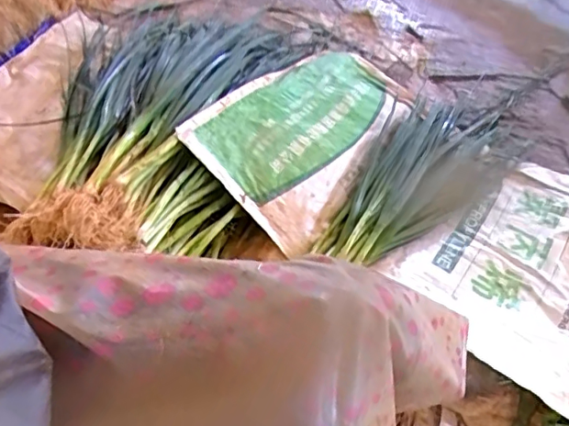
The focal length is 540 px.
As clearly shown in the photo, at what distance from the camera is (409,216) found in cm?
92.0

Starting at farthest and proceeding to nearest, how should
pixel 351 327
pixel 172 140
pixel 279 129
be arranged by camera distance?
pixel 279 129, pixel 172 140, pixel 351 327

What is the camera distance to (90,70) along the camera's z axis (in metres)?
1.191

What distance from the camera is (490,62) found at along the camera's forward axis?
1300mm

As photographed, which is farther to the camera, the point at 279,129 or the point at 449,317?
the point at 279,129

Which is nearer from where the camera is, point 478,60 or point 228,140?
point 228,140

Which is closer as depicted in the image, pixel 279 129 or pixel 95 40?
pixel 279 129

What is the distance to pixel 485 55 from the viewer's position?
129.3 centimetres

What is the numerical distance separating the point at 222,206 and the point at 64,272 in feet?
1.478

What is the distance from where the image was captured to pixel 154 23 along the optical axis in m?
1.385

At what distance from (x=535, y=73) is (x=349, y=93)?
49.9 centimetres

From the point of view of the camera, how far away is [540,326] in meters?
0.816

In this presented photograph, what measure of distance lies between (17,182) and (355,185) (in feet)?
1.949

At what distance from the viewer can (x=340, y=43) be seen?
4.450 ft

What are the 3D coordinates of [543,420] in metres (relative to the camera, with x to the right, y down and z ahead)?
(0.342, 0.273, 0.709)

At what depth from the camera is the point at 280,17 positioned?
1.429 metres

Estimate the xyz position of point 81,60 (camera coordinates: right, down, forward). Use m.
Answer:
(-0.461, -0.347, 1.220)

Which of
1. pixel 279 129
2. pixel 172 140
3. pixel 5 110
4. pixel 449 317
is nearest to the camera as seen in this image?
pixel 449 317

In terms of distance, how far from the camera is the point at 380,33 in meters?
1.441

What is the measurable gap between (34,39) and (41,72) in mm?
118

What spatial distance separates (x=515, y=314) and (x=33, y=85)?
1.047m

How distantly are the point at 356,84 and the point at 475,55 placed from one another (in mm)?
399

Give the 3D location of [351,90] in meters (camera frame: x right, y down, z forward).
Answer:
(0.132, -0.243, 1.066)
